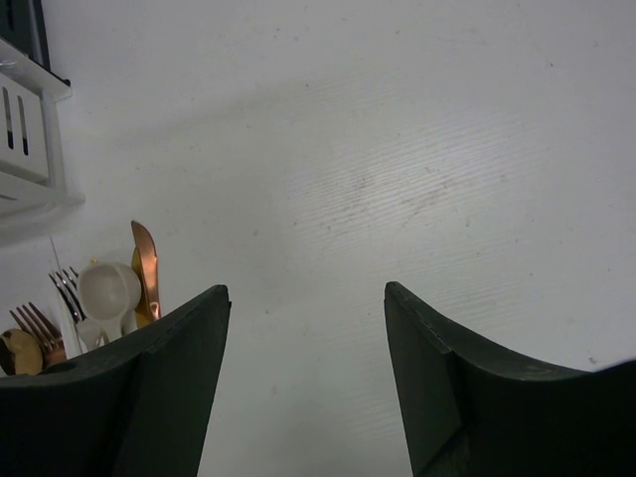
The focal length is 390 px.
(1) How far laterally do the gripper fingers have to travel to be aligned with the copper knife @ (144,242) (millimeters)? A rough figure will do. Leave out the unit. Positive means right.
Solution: -140
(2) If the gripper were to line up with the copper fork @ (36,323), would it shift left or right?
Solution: left
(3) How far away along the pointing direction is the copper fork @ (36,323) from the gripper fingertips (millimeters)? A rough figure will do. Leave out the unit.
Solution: 78
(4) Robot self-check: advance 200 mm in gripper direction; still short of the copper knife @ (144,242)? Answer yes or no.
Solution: no
